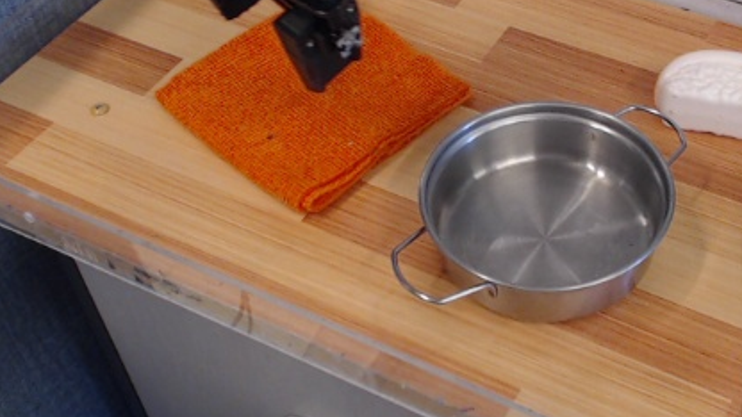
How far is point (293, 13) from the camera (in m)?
0.390
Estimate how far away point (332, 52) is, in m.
0.422
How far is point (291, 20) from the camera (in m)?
0.389
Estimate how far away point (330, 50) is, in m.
0.404
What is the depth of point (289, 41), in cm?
39.7
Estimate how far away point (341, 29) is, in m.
0.387
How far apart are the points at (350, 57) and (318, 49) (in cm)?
3.7
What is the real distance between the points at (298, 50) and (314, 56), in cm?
0.6
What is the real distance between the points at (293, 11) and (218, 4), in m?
0.067
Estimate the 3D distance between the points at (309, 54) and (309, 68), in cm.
1.2
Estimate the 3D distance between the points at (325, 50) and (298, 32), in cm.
1.7
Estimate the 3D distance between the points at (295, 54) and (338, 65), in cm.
2.7
